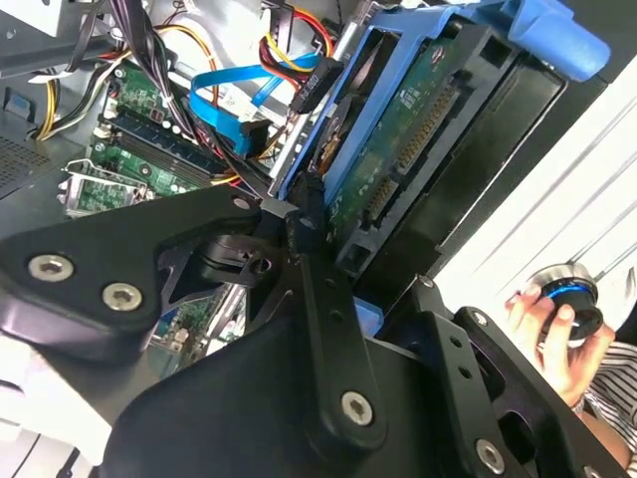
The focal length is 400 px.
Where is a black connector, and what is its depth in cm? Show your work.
Location: (328, 70)
Opposite edges: (297, 113), (335, 60)
Size in the image = sqrt((335 - 297)^2 + (113 - 60)^2) = 65 px
True size ≈ 2.5 cm
Depth = focal length * true size / size in the image = 400 * 2.5 / 65 = 15.4 cm
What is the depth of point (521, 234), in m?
0.399
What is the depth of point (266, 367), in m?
0.070
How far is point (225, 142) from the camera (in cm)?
28.4
